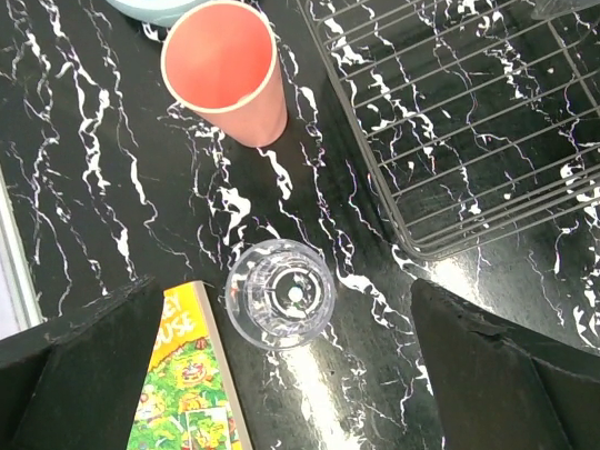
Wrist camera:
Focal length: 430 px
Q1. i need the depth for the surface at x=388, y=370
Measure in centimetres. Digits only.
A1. 39.2

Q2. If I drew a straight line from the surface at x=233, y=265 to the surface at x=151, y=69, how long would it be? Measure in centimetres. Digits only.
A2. 23.2

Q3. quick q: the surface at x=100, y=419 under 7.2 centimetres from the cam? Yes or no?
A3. no

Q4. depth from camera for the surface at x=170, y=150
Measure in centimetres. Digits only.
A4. 44.9

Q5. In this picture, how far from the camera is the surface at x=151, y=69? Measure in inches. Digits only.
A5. 18.3

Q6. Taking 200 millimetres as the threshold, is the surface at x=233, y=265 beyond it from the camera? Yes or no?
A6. yes

